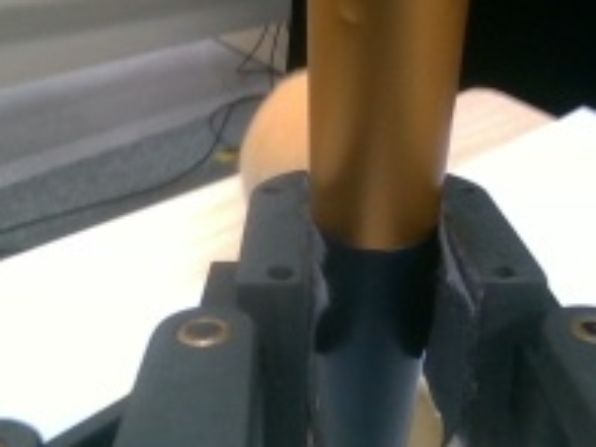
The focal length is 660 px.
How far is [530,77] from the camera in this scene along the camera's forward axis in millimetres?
1142

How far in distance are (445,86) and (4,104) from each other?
1.589 meters

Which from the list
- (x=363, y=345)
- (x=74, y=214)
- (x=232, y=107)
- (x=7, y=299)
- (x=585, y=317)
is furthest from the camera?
(x=232, y=107)

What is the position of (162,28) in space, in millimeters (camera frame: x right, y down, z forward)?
(-328, -473, 1578)

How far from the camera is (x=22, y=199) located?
147.8 centimetres

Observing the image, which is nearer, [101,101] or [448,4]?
[448,4]

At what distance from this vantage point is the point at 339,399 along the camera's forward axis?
0.328ft

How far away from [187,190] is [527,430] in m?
1.546

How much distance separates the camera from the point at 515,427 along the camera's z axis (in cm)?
7.8

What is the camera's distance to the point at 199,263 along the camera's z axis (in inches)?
15.09

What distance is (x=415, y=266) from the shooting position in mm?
88

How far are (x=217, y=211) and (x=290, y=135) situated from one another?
28.3 cm

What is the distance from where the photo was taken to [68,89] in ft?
5.348

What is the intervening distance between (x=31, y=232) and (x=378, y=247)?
4.686ft

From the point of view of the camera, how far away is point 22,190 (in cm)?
150.5

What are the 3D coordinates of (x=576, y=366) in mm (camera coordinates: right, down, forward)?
(27, 14, 64)

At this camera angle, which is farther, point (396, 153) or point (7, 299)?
point (7, 299)
